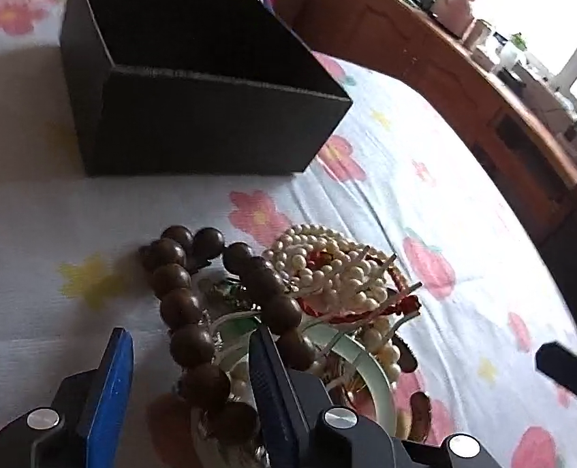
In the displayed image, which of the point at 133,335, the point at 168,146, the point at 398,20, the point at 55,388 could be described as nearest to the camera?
the point at 55,388

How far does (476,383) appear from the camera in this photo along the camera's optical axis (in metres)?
0.218

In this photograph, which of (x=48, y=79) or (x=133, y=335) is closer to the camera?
(x=133, y=335)

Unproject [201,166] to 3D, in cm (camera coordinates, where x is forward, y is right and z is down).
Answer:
(19.6, -4.1, -3.2)

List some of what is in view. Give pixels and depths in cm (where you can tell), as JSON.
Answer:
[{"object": "long wooden cabinet", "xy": [430, 43], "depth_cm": 135.0}, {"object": "open black box", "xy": [193, 91], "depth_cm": 15.4}, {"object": "pale jade bangle", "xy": [369, 371]}, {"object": "brown bead bracelet", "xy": [185, 309]}]

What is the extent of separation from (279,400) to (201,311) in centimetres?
4.8

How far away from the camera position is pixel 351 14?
5.211 feet

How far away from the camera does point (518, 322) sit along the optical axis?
0.940ft

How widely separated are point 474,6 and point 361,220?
5.365ft

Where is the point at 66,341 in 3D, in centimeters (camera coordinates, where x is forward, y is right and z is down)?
(12.1, -7.2, 3.6)

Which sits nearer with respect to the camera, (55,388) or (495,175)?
(55,388)

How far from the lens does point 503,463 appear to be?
0.631 feet

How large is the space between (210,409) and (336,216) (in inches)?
5.85

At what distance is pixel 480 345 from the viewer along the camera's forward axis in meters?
0.241

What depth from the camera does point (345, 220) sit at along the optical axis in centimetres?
24.0

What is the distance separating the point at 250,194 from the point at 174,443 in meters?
0.129

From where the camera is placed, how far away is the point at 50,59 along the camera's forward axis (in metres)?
0.202

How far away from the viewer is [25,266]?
0.128 metres
